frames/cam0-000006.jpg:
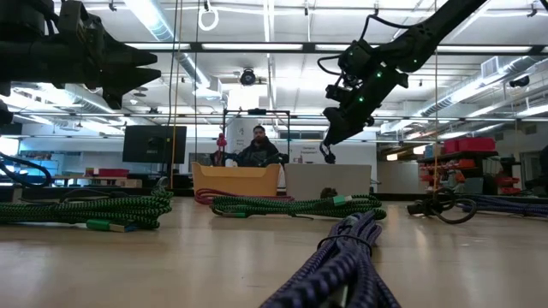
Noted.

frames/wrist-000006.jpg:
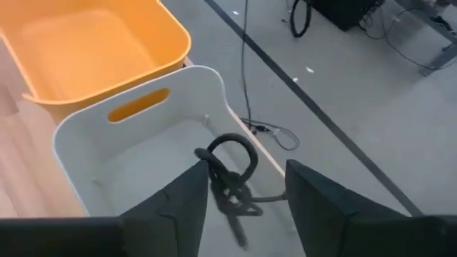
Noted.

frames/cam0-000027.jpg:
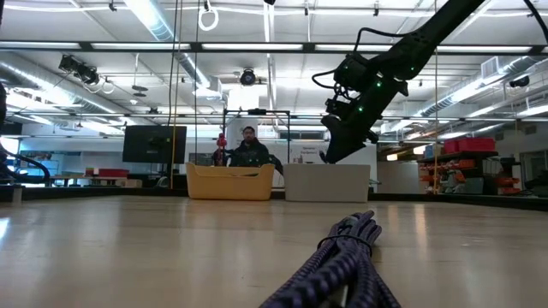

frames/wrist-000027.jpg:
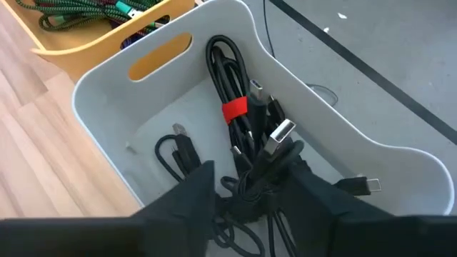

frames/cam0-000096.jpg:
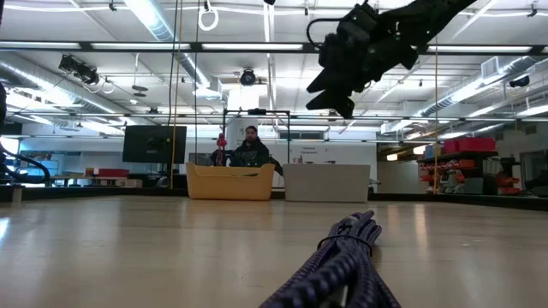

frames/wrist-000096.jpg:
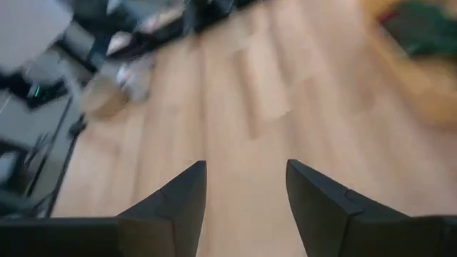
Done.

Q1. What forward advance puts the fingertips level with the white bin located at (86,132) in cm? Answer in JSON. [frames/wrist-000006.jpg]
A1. {"result_cm": 7.0}

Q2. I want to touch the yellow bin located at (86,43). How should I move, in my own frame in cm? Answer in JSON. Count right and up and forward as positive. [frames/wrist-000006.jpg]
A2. {"right_cm": -18.7, "up_cm": 5.6, "forward_cm": 21.1}

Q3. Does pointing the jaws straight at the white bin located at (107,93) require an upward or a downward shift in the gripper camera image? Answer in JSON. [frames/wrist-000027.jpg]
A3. {"result": "up"}

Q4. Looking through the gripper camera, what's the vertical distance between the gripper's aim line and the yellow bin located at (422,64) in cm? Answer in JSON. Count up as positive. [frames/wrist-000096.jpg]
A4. {"up_cm": 3.2}

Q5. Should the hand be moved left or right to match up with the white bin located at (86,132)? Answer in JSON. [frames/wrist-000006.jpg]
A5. {"result": "left"}

